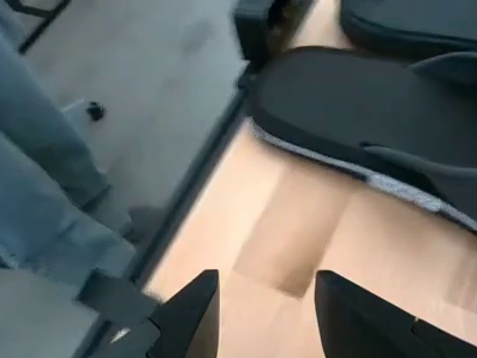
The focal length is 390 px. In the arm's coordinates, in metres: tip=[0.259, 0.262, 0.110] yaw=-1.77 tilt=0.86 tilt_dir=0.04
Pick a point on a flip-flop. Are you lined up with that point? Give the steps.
Flip-flop: pixel (467, 120)
Spot straight below the gripper: (307, 349)
Gap right in the picture ≈ 0.105 m
Gap up in the picture ≈ 0.119 m
Picture right, in the arm's axes = (cos(yaw), sin(yaw)) = (cos(-1.77), sin(-1.77)) = (-0.198, -0.980)
Picture up, in the arm's axes = (-sin(yaw), cos(yaw)) = (0.980, -0.198)
Move = gap right × picture right + gap up × picture up = 0.105 × (-0.198, -0.980) + 0.119 × (0.980, -0.198) = (0.096, -0.126) m
Goal = tip + move = (0.259, 0.262) + (0.096, -0.126) = (0.355, 0.136) m
Length of the move = √(0.096² + (-0.126)²) = 0.158 m
Lined up (within 0.02 m)? 0.158 ≥ 0.02, so no
